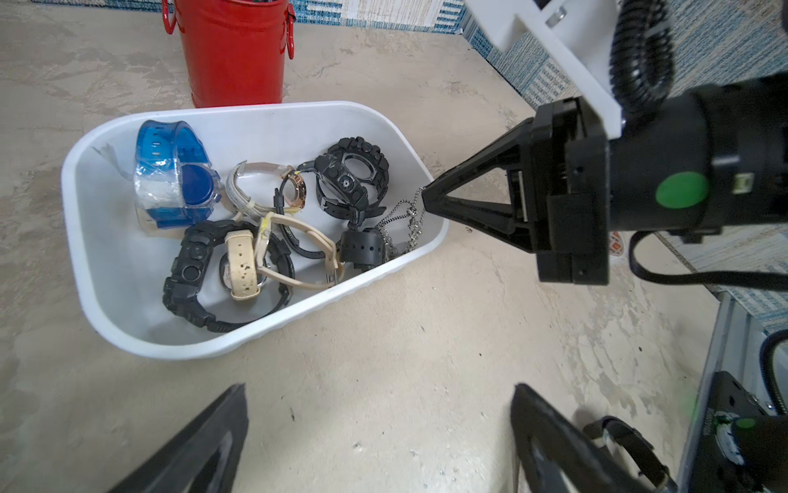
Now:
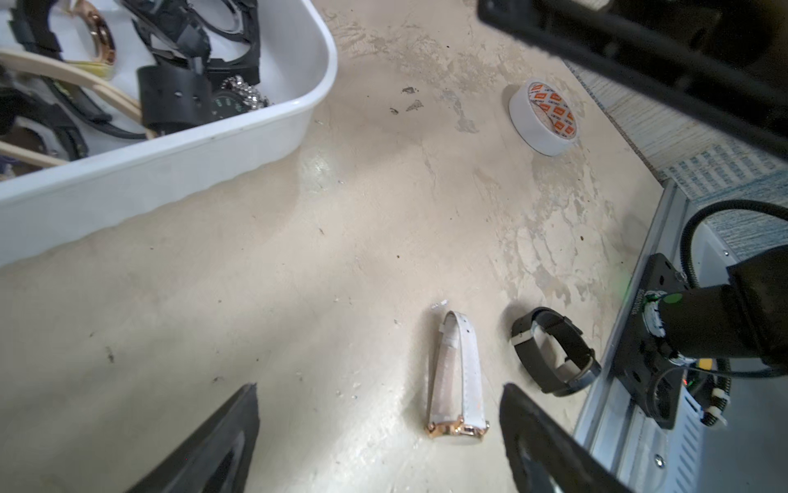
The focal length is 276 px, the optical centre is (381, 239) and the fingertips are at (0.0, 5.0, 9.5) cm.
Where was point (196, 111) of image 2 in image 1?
[376, 256]
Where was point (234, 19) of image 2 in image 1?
[369, 172]
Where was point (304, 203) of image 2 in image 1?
[410, 305]
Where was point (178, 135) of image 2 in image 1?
[369, 272]
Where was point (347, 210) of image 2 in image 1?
[440, 312]
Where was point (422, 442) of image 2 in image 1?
out of view
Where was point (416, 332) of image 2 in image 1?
[499, 425]
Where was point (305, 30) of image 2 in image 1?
[416, 178]
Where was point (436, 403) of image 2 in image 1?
out of view
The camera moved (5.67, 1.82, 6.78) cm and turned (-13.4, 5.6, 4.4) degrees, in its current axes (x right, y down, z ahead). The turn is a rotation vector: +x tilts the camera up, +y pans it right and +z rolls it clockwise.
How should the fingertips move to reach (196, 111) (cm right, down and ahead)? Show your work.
In image 1: (376, 256)
Lens distortion: small
With the camera's turn undone = (376, 256) rotated by (13.4, -5.6, -4.4) degrees = (347, 192)
Disparity in x = 347 - 196 = 151 px
Pixels from centre = 347 - 381 = -34 px
Depth = (focal length * move right - pixels from centre * move ahead) / disparity = (276 * 5.67 - (-34) * 6.78) / 151 = (1564.92 - (-230.52)) / 151 = 1795.44 / 151 = 11.9 cm
Right of the camera ~ -8.0 cm
Down from the camera ~ -5.2 cm
Offset = (right, down, depth) - fingertips = (-8.0, -5.2, 11.9) - (0.0, 5.0, 9.5) = (-8.0, -10.2, 2.4) cm
Between the fingers? no
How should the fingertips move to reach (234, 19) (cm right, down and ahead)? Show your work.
In image 1: (369, 172)
Lens distortion: small
With the camera's turn undone = (369, 172) rotated by (13.4, -5.6, -4.4) degrees = (331, 99)
Disparity in x = 331 - 234 = 97 px
Pixels from centre = 331 - 381 = -50 px
Depth = (focal length * move right - pixels from centre * move ahead) / disparity = (276 * 5.67 - (-50) * 6.78) / 97 = (1564.92 - (-339)) / 97 = 1903.92 / 97 = 19.6 cm
Right of the camera ~ -10.4 cm
Down from the camera ~ -14.7 cm
Offset = (right, down, depth) - fingertips = (-10.4, -14.7, 19.6) - (0.0, 5.0, 9.5) = (-10.4, -19.7, 10.1) cm
Between the fingers? no
